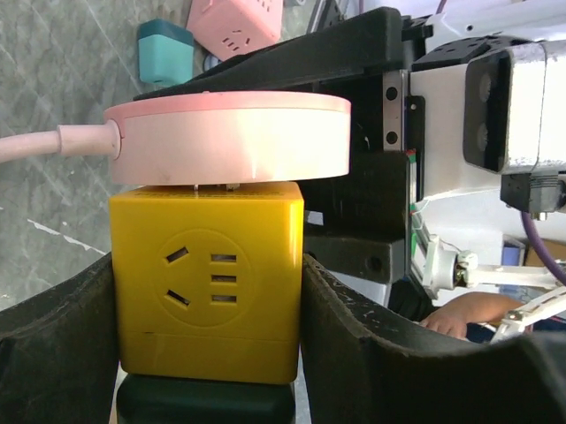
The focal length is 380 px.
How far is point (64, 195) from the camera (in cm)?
26.7
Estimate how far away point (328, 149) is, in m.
0.128
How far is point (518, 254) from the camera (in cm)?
214.7
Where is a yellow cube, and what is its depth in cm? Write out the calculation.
Location: (208, 243)
Edges: (116, 282), (300, 282)
Apparent span = 300 − 116 = 184 px
Actual span ≈ 5.7 cm
Distance from the camera = focal length × actual span / apparent span = 380 × 5.7 / 184 = 11.8 cm
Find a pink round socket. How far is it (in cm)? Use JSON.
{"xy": [231, 137], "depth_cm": 11.6}
